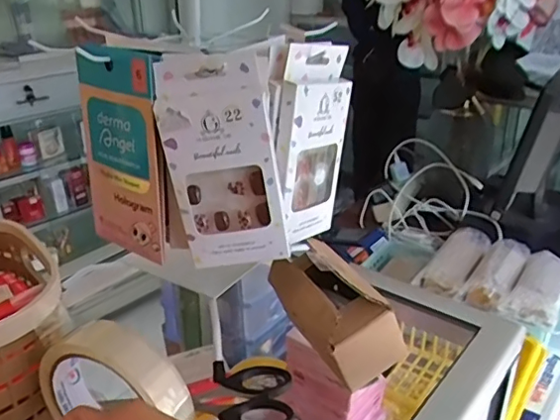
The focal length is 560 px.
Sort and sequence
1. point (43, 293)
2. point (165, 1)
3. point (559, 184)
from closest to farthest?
point (43, 293) → point (559, 184) → point (165, 1)

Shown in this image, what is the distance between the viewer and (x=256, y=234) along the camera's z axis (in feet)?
1.259

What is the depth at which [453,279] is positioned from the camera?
2.521ft

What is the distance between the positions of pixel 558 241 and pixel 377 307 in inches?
33.28

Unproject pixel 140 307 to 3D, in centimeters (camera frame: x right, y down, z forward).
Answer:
(-27.3, 19.0, 109.2)

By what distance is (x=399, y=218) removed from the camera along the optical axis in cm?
113.6

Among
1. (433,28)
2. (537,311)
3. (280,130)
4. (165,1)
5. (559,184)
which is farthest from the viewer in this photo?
(165,1)

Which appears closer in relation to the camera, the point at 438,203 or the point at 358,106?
the point at 438,203

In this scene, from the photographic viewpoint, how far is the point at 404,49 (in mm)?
1172

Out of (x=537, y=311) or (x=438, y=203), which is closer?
(x=537, y=311)

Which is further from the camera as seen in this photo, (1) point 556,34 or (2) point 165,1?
(2) point 165,1

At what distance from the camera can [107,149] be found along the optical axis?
0.390 meters

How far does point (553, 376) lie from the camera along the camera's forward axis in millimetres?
738

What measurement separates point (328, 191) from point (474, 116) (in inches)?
31.76

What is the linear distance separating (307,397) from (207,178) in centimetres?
27.9

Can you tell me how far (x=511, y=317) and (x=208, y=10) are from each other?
2.030 metres

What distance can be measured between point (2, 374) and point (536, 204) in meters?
0.938

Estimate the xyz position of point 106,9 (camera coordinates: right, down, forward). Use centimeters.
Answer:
(-70.7, -81.8, 228.1)

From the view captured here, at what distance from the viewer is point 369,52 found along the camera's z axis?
244.9cm

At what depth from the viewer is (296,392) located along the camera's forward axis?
55.5 centimetres

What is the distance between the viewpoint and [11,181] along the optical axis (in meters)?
1.802

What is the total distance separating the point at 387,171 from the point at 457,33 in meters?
0.366

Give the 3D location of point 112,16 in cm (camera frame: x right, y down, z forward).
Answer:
(-67.8, -78.5, 226.7)
